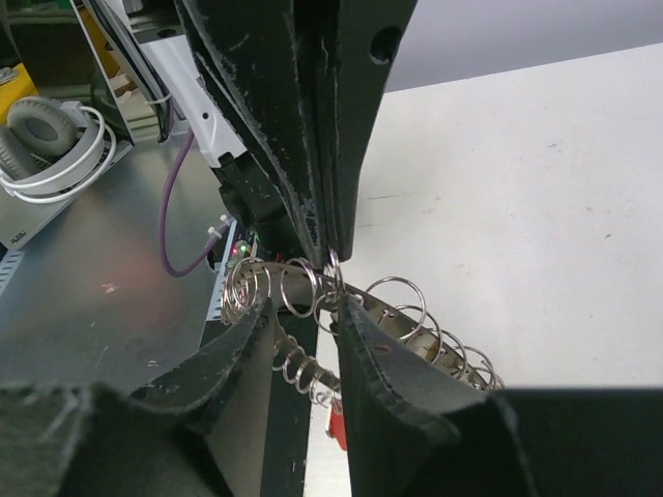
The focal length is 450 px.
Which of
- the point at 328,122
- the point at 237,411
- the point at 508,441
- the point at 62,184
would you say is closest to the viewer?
the point at 508,441

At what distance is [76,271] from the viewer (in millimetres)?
577

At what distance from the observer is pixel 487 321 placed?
1.314 feet

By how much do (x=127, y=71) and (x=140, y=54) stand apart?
36mm

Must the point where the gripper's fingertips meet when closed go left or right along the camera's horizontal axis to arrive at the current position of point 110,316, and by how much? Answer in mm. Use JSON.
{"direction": "left", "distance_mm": 253}

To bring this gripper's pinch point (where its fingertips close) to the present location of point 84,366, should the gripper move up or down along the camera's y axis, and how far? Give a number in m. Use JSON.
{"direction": "down", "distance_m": 0.111}

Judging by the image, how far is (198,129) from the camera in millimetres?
404

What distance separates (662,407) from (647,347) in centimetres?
39.7

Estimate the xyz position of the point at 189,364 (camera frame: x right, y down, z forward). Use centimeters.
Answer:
(-2.8, 2.3, 8.7)

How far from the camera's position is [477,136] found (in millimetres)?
547

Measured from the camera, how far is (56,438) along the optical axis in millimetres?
30

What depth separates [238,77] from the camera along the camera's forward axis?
9.5 cm

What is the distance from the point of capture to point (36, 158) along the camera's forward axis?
72.6 centimetres

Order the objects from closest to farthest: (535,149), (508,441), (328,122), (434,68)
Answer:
1. (508,441)
2. (328,122)
3. (535,149)
4. (434,68)

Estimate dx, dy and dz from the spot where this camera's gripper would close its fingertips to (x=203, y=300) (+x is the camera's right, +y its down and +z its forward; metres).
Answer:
(-0.135, 0.040, 0.345)

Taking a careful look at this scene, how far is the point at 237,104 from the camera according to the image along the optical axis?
0.103 metres

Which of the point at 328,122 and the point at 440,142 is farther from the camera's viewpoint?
the point at 440,142

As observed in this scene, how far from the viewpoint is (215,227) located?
563 millimetres

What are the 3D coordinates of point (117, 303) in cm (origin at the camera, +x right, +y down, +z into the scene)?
(-25.7, 6.7, 52.2)

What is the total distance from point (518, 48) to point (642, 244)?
379mm

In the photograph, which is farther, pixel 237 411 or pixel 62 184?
pixel 62 184

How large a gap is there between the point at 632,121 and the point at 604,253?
188 millimetres

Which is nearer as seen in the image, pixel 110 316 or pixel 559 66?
pixel 110 316

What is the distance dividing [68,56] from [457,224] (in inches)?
26.67

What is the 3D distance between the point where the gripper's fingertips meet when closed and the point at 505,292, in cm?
31.3

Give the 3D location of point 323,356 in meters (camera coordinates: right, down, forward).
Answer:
(-0.008, 0.101, 0.418)

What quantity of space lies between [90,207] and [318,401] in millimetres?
491
